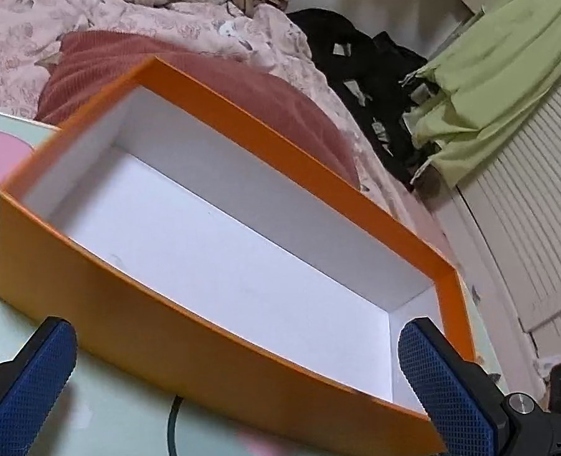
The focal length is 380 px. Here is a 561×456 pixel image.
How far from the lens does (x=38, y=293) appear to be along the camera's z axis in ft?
0.383

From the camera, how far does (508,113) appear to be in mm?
901

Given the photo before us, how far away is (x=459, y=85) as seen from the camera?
96.0cm

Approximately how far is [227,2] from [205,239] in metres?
0.974

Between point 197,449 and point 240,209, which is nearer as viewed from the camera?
point 197,449

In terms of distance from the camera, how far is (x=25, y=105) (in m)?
0.318

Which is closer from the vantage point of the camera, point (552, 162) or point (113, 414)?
point (113, 414)

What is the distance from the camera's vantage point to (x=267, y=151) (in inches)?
8.56

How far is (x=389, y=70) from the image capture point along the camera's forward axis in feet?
3.769

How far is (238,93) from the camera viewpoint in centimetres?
30.3

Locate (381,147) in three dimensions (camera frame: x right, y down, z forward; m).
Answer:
(0.320, -0.248, 1.159)

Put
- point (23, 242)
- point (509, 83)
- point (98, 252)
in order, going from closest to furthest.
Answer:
point (23, 242) → point (98, 252) → point (509, 83)

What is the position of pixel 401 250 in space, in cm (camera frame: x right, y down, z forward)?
(8.3, 1.6, 25.3)

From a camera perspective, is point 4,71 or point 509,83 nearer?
point 4,71

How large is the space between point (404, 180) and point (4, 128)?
1.079 metres

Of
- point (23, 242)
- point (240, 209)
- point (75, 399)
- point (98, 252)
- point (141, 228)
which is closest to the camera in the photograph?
point (23, 242)

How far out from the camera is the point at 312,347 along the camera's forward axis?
21.9cm

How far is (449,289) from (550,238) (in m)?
0.858

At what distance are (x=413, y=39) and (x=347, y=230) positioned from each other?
4.462 ft

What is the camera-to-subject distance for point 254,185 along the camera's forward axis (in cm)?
22.9

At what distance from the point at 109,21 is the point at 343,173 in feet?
1.645

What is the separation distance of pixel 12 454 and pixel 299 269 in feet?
0.688

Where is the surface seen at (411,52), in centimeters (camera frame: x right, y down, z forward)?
(48.4, -61.4, 121.1)
